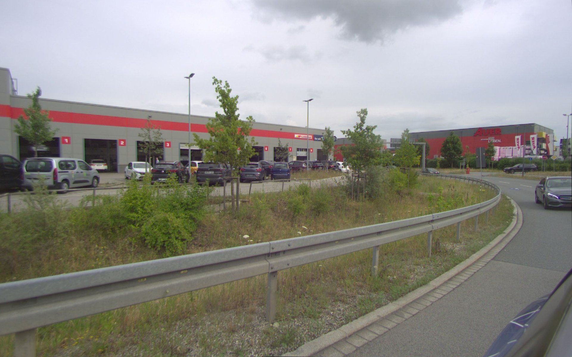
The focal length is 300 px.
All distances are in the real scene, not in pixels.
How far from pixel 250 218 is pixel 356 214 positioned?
23.1ft

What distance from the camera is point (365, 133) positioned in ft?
62.4

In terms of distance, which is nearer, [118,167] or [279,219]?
[279,219]

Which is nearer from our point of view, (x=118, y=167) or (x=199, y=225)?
(x=199, y=225)

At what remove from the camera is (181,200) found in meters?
11.6

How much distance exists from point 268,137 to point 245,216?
32.9m

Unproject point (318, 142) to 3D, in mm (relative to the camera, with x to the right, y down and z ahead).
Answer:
(6399, -5678, 52912)

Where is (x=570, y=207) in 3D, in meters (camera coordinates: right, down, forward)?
(13.08, 1.40, 13.41)

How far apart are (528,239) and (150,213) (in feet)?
40.1

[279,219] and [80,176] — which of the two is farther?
[80,176]

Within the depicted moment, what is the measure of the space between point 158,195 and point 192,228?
2023mm

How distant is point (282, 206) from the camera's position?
51.6ft

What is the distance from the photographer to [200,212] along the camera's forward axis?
38.5 feet

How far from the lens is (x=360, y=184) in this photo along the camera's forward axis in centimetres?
2223

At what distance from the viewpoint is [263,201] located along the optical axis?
1540 centimetres

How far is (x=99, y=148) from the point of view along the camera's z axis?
39739 mm

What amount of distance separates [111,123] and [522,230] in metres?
35.2

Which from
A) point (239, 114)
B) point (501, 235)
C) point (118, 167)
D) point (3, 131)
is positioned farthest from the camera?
point (118, 167)

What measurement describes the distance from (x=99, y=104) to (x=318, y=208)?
1076 inches

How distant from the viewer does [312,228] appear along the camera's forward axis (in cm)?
1483

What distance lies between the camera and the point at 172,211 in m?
11.2

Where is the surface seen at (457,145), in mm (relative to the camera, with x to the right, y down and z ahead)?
(46338, -7561, 78045)

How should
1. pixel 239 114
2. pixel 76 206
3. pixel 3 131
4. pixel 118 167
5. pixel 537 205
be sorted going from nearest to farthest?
pixel 76 206
pixel 239 114
pixel 537 205
pixel 3 131
pixel 118 167
